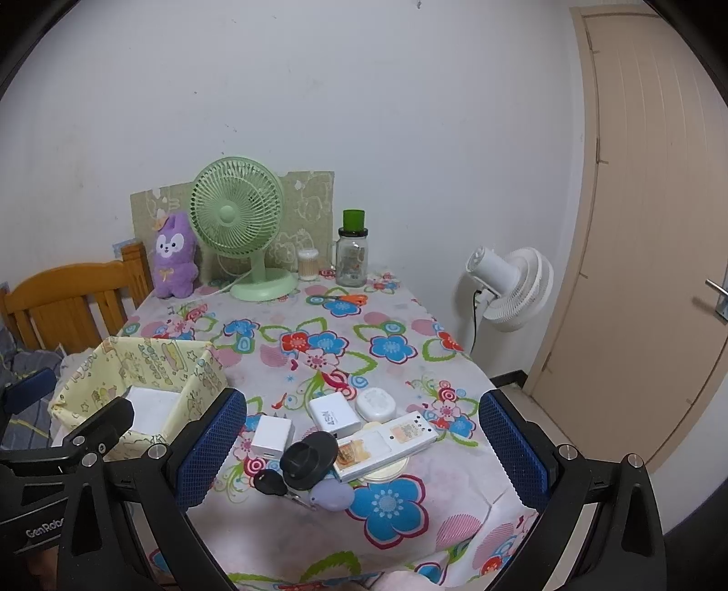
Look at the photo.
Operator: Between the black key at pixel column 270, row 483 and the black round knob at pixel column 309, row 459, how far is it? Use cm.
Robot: 5.6
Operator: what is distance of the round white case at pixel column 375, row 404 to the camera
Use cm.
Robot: 33.6
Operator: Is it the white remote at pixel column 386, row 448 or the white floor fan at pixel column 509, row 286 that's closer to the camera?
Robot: white remote
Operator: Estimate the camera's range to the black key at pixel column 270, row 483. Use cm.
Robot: 24.2
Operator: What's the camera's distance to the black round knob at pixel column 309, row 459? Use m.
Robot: 0.243
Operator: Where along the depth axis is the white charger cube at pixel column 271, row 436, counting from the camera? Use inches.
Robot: 10.8
